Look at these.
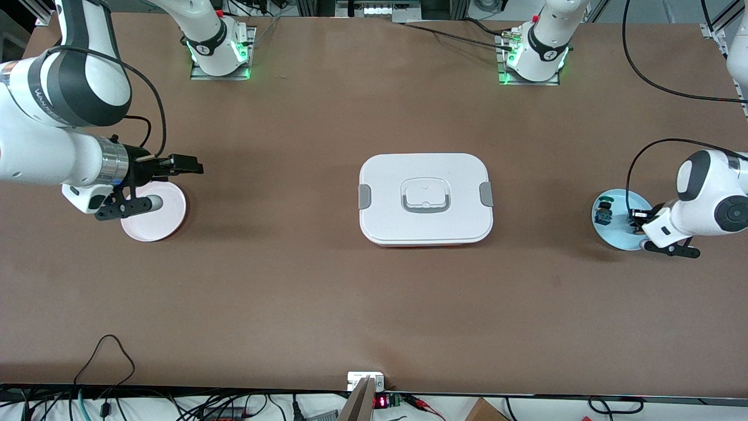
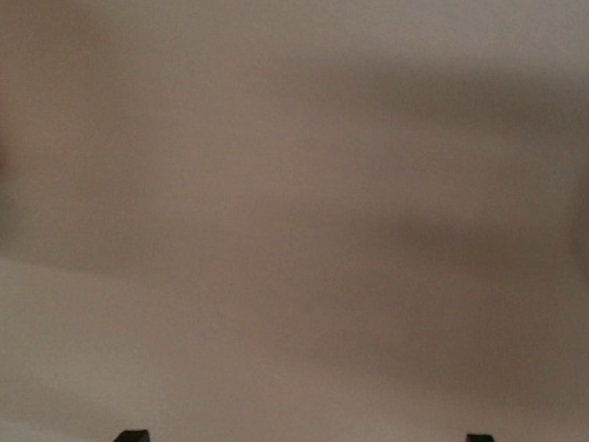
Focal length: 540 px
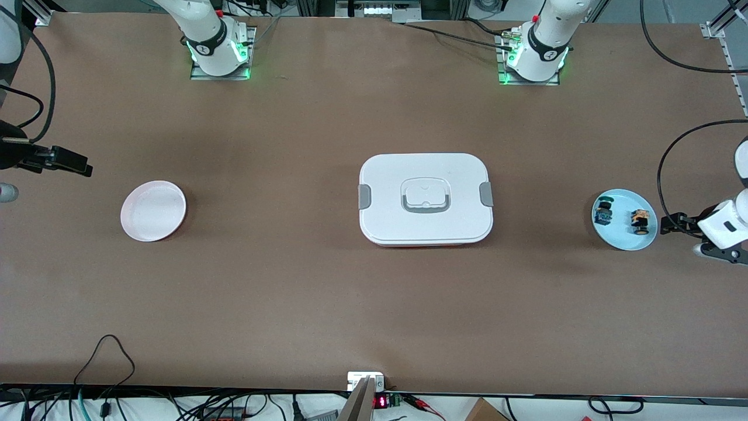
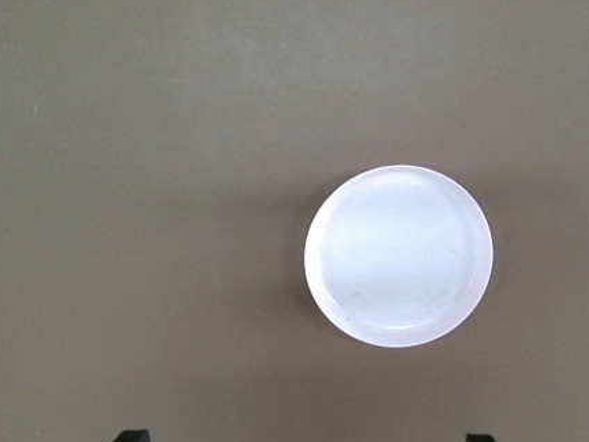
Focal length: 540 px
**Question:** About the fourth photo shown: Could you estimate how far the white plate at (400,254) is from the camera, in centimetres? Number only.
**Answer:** 53.0

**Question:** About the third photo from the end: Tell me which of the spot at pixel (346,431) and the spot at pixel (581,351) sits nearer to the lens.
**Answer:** spot at pixel (581,351)

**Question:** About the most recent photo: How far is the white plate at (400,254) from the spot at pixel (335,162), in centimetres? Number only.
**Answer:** 11.3

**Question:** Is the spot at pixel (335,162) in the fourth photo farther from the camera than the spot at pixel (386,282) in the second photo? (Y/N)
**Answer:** Y

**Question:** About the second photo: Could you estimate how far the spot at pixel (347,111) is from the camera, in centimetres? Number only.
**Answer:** 40.1

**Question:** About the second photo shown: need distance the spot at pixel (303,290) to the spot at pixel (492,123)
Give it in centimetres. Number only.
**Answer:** 21.1

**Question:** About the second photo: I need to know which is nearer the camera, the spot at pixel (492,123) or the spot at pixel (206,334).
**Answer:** spot at pixel (492,123)

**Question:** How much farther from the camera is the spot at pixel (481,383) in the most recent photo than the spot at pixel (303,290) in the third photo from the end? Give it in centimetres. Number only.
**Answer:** 8.0

